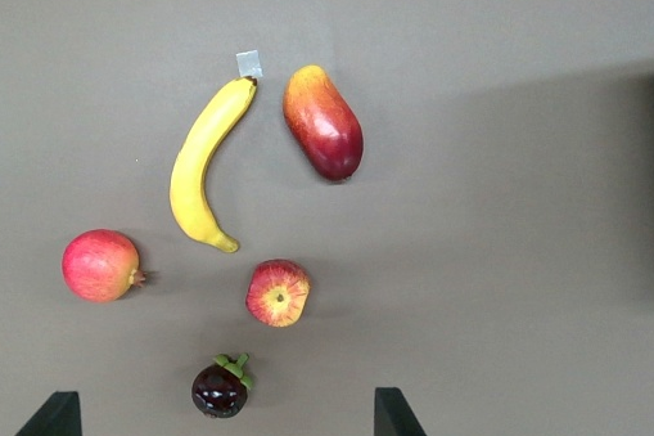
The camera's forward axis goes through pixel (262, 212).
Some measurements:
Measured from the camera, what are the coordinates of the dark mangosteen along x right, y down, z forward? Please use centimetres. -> (-4.5, 18.8, 53.4)
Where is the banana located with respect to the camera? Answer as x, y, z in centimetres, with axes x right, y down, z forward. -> (-6.4, -5.1, 51.9)
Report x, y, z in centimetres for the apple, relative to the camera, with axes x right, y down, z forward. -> (1.6, 8.1, 50.4)
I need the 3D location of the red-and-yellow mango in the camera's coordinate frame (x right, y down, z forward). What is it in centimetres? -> (6.0, -8.7, 48.9)
